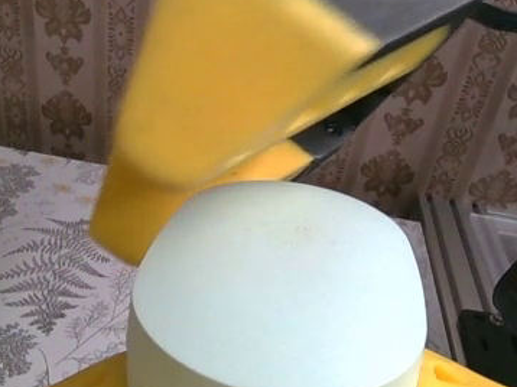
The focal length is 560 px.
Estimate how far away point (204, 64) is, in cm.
8.2
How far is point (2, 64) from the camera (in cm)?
70.9
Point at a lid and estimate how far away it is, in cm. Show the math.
Position in the image: (277, 325)
Opposite edges: (135, 288), (422, 347)
Size in the image = √((422 − 135)² + (347 − 288)²) = 293 px
Physical size ≈ 3.9 cm
Distance from the camera = focal length × physical size / size in the image = 560 × 3.9 / 293 = 7.5 cm
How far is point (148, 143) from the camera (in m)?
0.086
